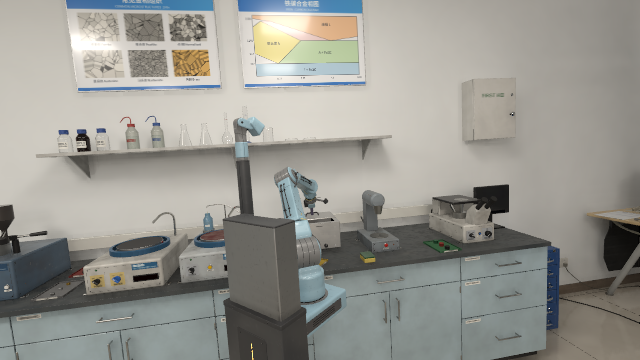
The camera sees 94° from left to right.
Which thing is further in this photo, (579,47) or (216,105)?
(579,47)

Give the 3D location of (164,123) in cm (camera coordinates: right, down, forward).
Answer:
(-106.5, -38.7, 204.9)

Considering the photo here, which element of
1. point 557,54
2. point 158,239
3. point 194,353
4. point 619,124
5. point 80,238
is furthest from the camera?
point 619,124

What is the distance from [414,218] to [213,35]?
6.620ft

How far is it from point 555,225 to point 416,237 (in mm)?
1548

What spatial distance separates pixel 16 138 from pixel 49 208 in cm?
48.2

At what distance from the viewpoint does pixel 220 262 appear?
1.564 metres

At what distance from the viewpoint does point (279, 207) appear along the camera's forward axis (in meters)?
2.235

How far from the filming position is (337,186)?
7.536 ft

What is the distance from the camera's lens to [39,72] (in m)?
1.898

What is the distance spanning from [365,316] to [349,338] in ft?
0.498

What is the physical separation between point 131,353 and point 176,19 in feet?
6.556

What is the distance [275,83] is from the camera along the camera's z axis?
2.140 m

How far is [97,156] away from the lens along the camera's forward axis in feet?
6.549

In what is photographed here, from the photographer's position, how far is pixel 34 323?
1402 millimetres

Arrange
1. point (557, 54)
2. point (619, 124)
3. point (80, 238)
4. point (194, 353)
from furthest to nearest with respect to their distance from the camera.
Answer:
1. point (619, 124)
2. point (557, 54)
3. point (80, 238)
4. point (194, 353)

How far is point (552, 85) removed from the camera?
254.3 centimetres

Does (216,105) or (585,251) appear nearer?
(216,105)

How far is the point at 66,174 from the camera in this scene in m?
1.974

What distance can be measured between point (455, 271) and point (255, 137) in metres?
1.572

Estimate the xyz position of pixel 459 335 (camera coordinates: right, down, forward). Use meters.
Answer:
(0.842, 0.939, 1.806)

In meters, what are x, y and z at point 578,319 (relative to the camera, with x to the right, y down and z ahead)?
(2.032, 1.096, 2.352)

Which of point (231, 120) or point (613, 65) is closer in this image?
point (231, 120)
